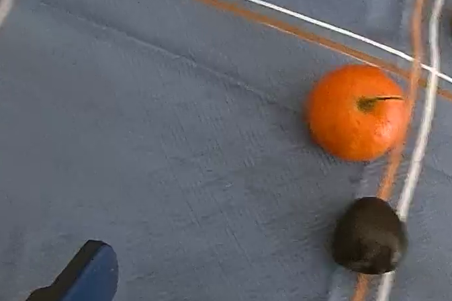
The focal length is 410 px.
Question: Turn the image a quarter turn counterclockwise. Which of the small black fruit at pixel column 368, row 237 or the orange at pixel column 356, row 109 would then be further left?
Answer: the orange

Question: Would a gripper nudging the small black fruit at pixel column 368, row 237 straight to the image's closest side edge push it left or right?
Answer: right

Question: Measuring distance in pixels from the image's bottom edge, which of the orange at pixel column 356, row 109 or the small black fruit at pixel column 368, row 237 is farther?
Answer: the orange

